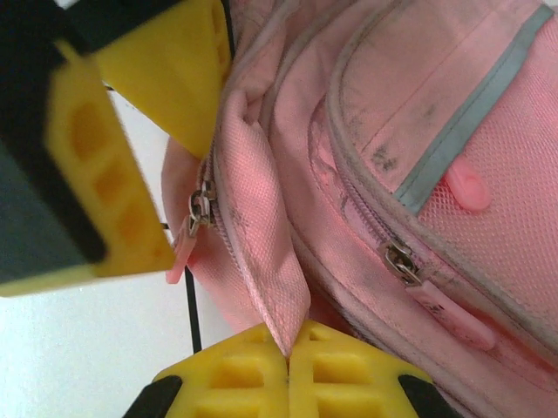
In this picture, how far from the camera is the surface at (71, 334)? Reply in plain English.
15.5 centimeters or so.
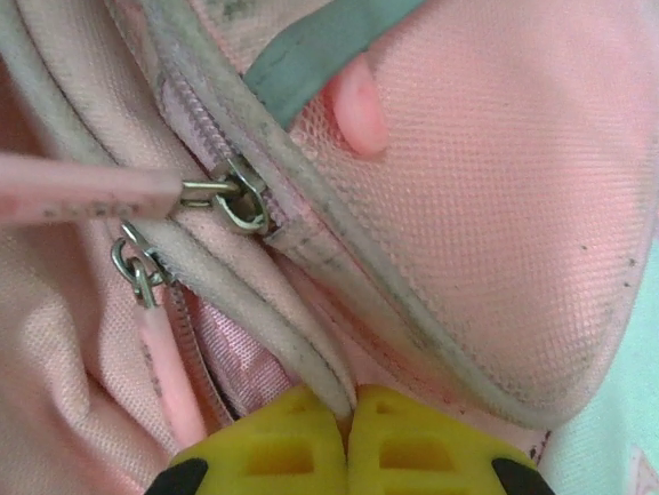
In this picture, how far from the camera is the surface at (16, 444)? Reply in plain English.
7.4 centimeters or so.
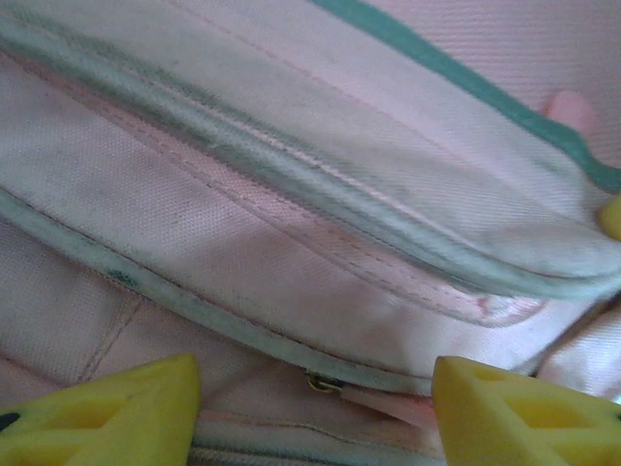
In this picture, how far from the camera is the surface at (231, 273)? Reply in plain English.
9.4 centimeters or so.
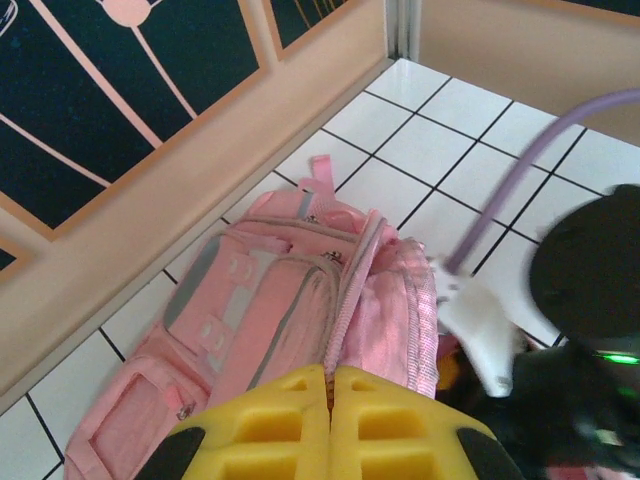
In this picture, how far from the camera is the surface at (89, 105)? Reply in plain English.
38.0 centimeters or so.
